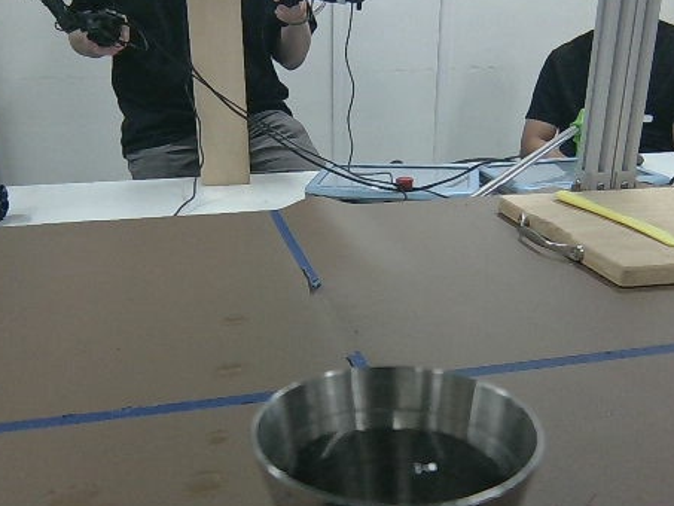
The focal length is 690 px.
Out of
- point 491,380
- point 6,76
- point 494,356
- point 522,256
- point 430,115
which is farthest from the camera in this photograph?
point 430,115

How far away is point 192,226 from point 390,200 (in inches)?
19.76

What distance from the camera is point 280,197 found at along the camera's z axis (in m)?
1.260

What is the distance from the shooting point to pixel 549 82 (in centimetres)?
207.8

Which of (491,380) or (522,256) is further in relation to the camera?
(522,256)

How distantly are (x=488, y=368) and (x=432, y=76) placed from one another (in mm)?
2477

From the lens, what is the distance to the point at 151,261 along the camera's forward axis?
611 millimetres

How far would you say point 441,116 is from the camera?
2818mm

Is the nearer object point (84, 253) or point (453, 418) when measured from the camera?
point (453, 418)

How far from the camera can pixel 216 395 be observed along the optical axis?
0.387m

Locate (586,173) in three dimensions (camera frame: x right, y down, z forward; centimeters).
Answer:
(29.0, -9.2, 81.0)

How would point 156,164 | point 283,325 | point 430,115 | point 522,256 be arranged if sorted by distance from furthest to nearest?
point 430,115 → point 156,164 → point 522,256 → point 283,325

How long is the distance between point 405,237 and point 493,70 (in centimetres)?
232.4

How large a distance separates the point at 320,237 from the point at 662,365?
345 millimetres

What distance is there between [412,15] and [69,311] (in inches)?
94.65

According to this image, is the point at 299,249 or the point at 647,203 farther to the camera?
the point at 647,203

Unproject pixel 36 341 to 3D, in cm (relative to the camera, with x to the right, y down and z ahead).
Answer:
(-19.9, 5.9, 45.7)

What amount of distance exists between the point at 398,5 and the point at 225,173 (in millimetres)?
1567

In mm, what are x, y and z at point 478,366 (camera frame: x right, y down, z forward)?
(86, 69, 418)

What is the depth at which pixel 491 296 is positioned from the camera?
526 millimetres

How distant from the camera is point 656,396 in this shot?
382 millimetres

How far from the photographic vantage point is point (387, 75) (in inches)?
106.65

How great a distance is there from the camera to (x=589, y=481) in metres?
0.311
